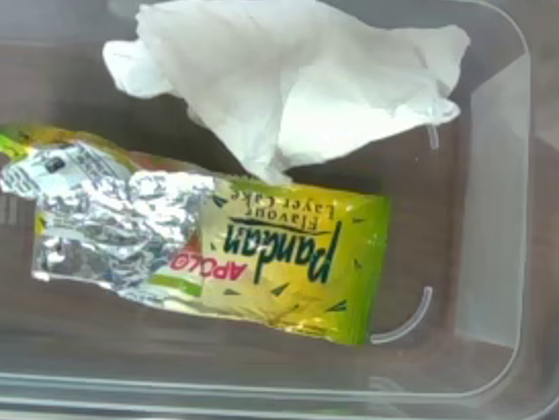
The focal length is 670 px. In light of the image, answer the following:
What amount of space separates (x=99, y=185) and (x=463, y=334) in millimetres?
145

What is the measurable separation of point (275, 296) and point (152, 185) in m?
0.060

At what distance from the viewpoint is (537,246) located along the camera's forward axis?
0.589 ft

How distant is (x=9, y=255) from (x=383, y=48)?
0.524 ft

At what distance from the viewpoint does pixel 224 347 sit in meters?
0.254

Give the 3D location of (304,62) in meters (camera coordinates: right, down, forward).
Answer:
(0.008, -0.045, 0.207)

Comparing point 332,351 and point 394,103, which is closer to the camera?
point 394,103

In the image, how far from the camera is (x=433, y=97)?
20.9 centimetres

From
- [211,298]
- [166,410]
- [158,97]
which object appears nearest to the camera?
[166,410]

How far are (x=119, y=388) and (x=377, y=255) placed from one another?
111 mm

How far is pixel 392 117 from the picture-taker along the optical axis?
0.211 m

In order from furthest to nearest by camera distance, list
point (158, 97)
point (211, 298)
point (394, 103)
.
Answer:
1. point (158, 97)
2. point (211, 298)
3. point (394, 103)

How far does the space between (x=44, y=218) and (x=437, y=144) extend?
151 mm

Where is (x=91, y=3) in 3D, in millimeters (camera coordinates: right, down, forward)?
(-64, -70, 228)

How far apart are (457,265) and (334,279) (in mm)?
53

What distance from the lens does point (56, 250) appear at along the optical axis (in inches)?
8.96

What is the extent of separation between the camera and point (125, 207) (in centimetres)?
22.2

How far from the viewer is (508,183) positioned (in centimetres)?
20.7

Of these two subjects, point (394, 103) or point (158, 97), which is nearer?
point (394, 103)

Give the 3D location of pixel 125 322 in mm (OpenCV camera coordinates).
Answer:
(-59, 43, 254)

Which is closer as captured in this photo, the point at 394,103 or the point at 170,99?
the point at 394,103

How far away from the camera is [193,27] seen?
0.206m

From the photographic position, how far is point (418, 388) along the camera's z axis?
213 mm
